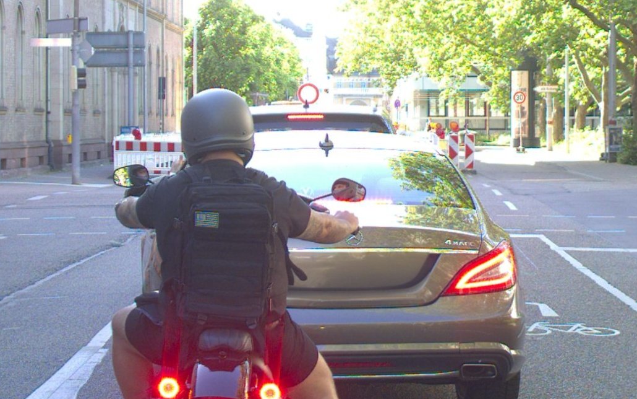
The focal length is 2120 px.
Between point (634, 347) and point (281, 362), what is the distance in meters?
7.19

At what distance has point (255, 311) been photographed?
23.3ft

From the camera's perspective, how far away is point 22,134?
176 ft

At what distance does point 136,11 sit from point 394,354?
65.3m

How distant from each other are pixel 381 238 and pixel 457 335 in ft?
1.82

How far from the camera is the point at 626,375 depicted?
12.6m

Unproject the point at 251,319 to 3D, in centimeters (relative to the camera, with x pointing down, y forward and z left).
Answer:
(40, 710, 22)

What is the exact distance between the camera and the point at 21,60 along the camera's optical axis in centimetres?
5400

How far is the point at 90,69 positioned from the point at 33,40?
8.61 m

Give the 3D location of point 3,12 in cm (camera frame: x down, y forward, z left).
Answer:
(-446, 5123, 759)

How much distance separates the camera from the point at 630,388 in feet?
39.2

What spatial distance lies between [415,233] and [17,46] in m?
39.9

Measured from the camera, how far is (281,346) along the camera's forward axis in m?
7.17

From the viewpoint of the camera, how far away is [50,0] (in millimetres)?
57701

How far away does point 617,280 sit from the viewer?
1986cm

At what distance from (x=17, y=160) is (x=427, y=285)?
1578 inches

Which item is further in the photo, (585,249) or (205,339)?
(585,249)

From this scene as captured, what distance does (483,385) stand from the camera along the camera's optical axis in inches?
400

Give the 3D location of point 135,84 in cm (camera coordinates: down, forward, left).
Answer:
(-398, 7398, 637)
